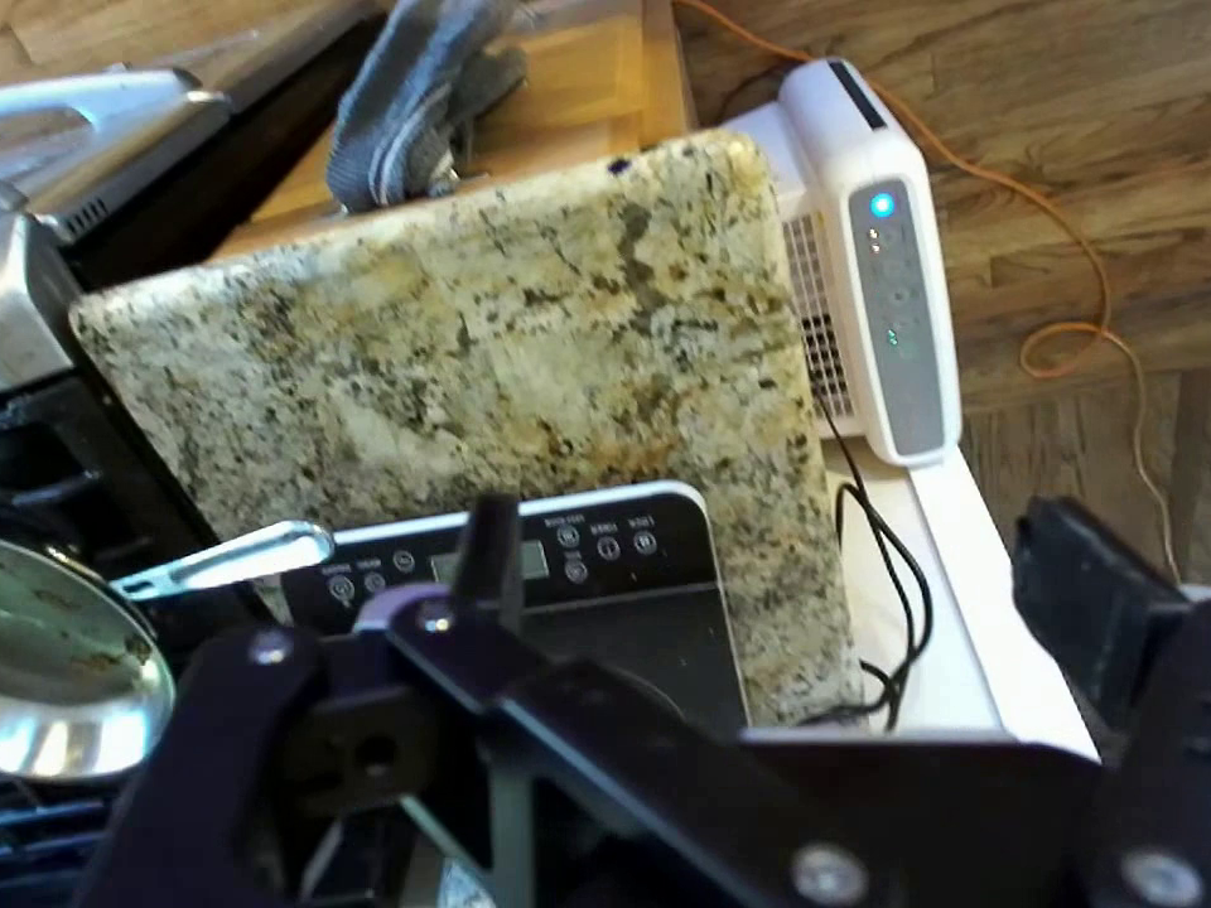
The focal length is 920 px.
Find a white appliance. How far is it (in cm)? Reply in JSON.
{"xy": [829, 134], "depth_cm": 107.6}
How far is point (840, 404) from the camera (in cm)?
119.5
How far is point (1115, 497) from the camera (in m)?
1.862
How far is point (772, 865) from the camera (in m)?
0.070
